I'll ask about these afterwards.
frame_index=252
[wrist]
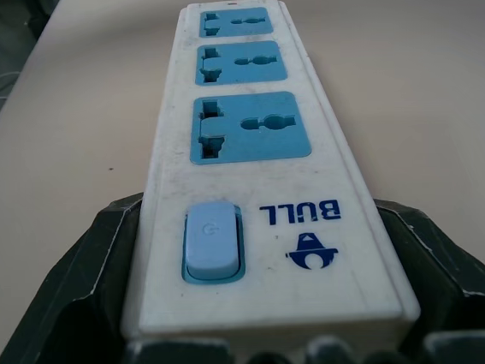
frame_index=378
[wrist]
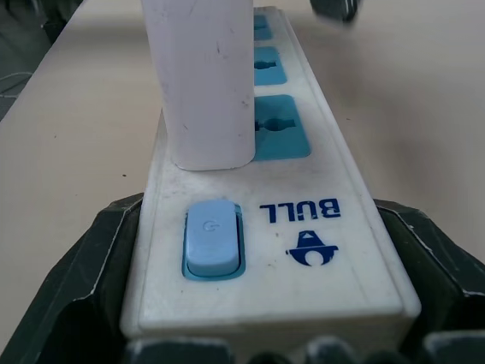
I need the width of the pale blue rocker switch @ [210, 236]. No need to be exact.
about 1cm
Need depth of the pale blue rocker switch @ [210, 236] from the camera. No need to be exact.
about 7cm
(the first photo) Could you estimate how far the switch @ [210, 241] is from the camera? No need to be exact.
about 7cm
